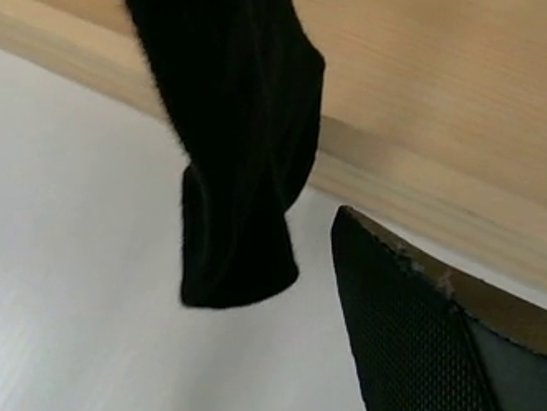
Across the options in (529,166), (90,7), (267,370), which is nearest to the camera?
(267,370)

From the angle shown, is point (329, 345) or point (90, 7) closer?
point (329, 345)

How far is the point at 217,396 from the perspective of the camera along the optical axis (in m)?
0.306

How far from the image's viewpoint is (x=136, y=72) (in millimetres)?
311

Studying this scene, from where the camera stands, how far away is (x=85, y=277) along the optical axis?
0.325 m

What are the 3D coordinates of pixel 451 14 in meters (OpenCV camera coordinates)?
(0.098, -0.106, 0.368)

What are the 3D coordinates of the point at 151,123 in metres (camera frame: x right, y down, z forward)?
(-0.067, -0.045, 0.352)

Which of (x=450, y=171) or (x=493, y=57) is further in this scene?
(x=493, y=57)

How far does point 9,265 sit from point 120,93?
0.109 m

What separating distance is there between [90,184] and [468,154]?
19.5 centimetres

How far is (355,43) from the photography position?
0.363 metres

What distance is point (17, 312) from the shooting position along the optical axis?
319 millimetres

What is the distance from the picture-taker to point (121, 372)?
0.309m

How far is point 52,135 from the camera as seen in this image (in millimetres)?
352

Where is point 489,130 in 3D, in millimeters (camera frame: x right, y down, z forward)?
(108, -39, 345)

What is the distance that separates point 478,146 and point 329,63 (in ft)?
0.286

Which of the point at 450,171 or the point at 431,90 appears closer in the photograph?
the point at 450,171

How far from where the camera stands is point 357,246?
5.50 inches

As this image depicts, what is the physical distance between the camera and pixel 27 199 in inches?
13.33

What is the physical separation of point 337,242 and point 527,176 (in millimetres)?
210

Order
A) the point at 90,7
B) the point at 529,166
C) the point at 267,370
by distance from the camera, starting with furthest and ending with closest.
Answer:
1. the point at 90,7
2. the point at 529,166
3. the point at 267,370

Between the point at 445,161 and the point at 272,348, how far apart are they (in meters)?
0.126

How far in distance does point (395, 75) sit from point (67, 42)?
0.574 ft
